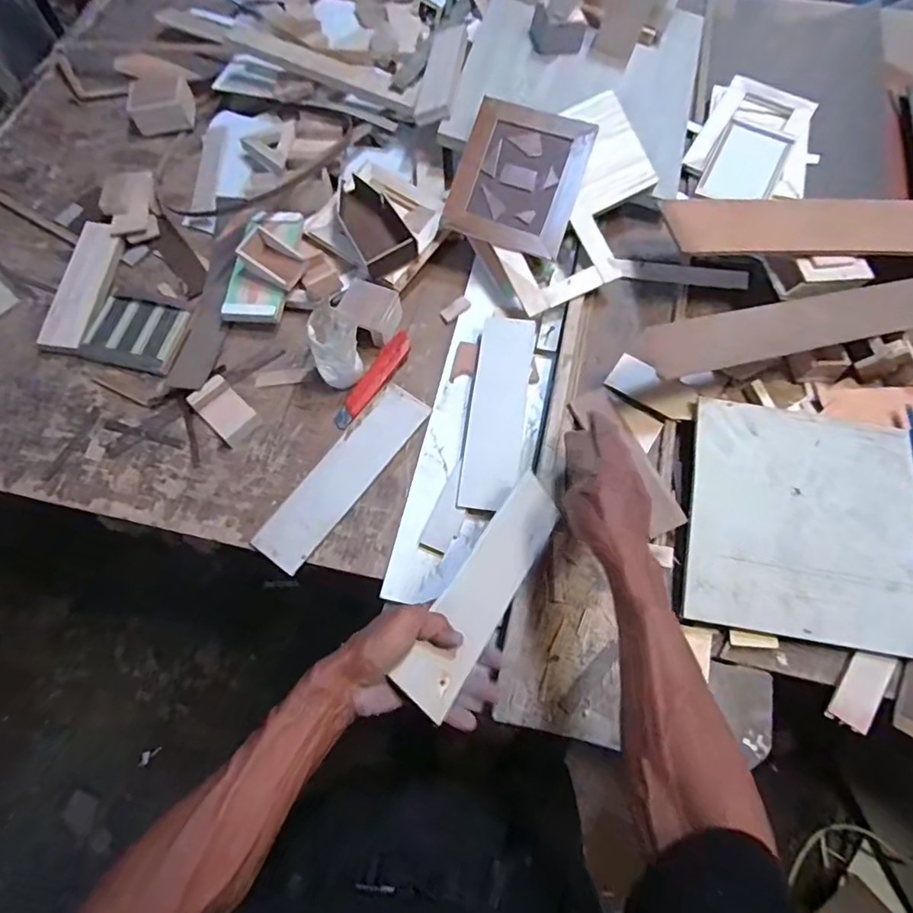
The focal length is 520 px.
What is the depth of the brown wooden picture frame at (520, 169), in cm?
69.8
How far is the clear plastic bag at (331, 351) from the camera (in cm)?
65.1
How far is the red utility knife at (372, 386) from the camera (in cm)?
68.1
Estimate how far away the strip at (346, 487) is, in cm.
63.8
